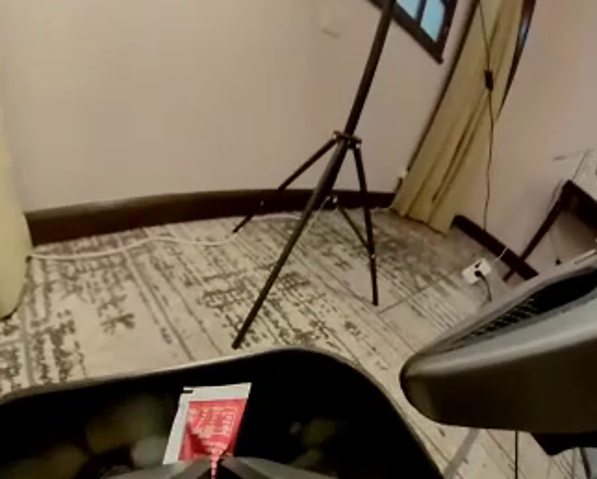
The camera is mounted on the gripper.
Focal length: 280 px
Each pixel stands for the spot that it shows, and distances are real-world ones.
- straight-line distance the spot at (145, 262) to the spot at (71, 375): 0.371 metres
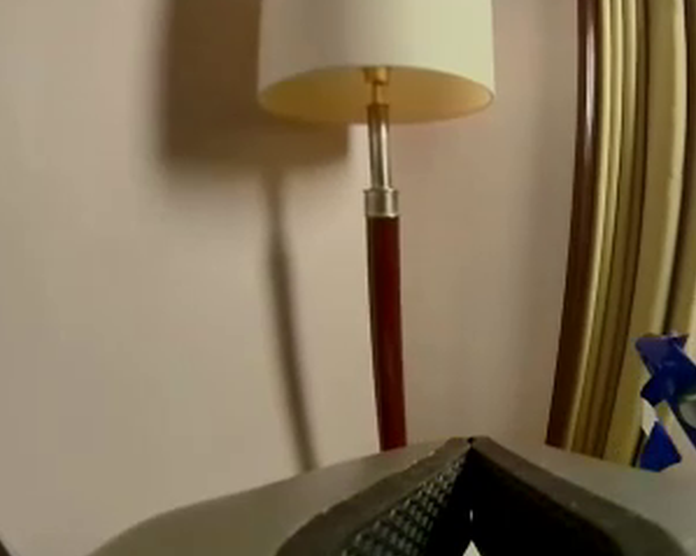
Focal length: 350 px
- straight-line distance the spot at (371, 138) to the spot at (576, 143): 0.449 metres
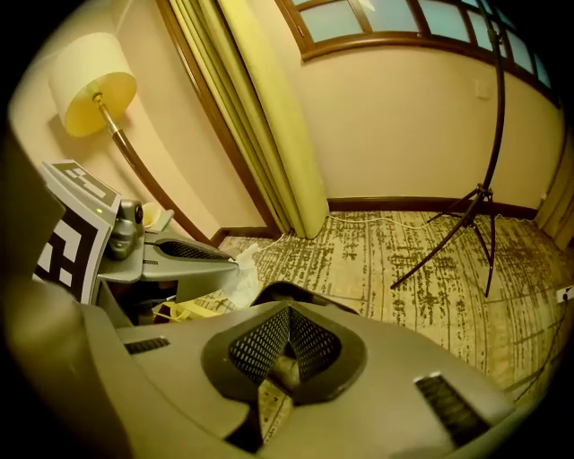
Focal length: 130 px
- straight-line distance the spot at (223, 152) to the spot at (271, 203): 0.379 metres
